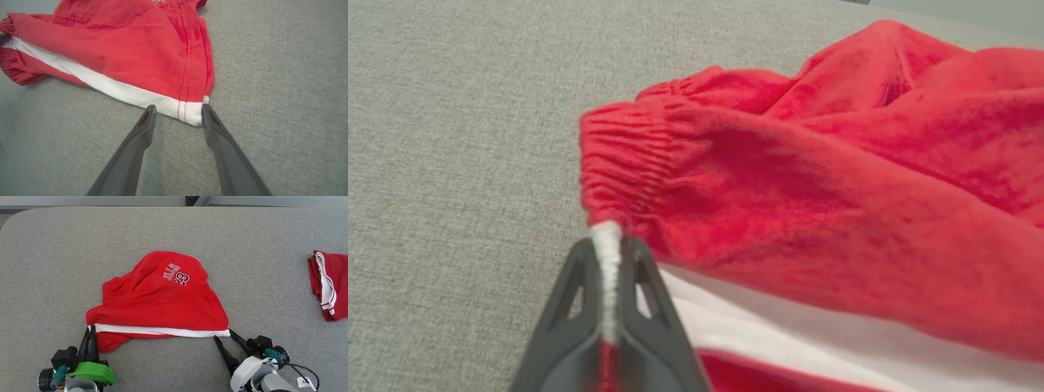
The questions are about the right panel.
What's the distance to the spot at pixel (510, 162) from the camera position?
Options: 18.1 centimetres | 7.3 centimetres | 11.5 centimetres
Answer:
18.1 centimetres
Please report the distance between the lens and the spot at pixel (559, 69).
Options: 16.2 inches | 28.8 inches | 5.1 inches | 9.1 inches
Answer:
9.1 inches
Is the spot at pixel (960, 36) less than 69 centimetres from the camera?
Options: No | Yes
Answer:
Yes
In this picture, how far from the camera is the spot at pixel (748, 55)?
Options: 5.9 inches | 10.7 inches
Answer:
10.7 inches
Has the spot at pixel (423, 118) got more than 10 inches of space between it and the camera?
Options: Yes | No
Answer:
No
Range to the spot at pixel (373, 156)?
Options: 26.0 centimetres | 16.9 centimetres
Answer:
16.9 centimetres
